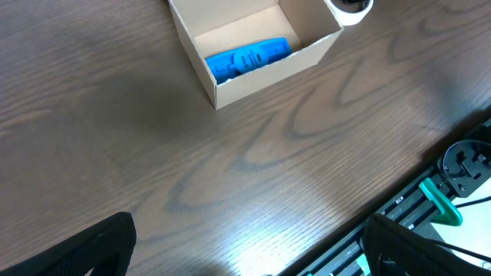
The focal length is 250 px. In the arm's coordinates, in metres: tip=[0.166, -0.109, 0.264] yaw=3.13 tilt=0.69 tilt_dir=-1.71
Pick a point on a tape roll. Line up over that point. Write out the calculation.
Tape roll: at (348, 18)
Where the gripper would land: (226, 203)
Error right in the image ~ 0.201 m
Error up in the image ~ 0.312 m
Image right, in the arm's axes = (cos(yaw), sin(yaw)) = (cos(3.13), sin(3.13)) = (-1.000, 0.012)
Image up, in the arm's axes = (-sin(yaw), cos(yaw)) = (-0.012, -1.000)
Move = error right * image right + error up * image up = 0.201 * (-1.000, 0.012) + 0.312 * (-0.012, -1.000) = (-0.205, -0.310) m
Target = tip + move = (0.166, -0.109) + (-0.205, -0.310) = (-0.039, -0.419) m
Distance to move = sqrt((-0.205)**2 + (-0.310)**2) = 0.372 m
Lined up before the move (within 0.02 m)? 0.372 >= 0.02, so no
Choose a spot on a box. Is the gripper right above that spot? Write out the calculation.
Box: at (220, 25)
Where the gripper would land: (226, 203)
Error right in the image ~ -0.018 m
Error up in the image ~ 0.291 m
Image right, in the arm's axes = (cos(yaw), sin(yaw)) = (cos(3.13), sin(3.13)) = (-1.000, 0.012)
Image up, in the arm's axes = (-sin(yaw), cos(yaw)) = (-0.012, -1.000)
Move = error right * image right + error up * image up = -0.018 * (-1.000, 0.012) + 0.291 * (-0.012, -1.000) = (0.015, -0.291) m
Target = tip + move = (0.166, -0.109) + (0.015, -0.291) = (0.181, -0.400) m
Distance to move = sqrt(0.015**2 + (-0.291)**2) = 0.291 m
Lined up (within 0.02 m)? 0.291 >= 0.02, so no
